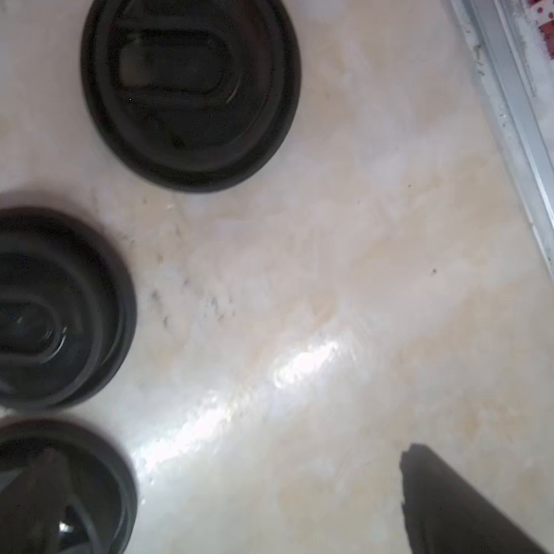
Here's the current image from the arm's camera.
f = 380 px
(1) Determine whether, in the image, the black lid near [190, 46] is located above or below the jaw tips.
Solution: above
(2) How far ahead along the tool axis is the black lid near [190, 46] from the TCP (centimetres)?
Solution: about 10.2 centimetres
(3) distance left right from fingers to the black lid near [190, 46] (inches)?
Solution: 0.7 inches left
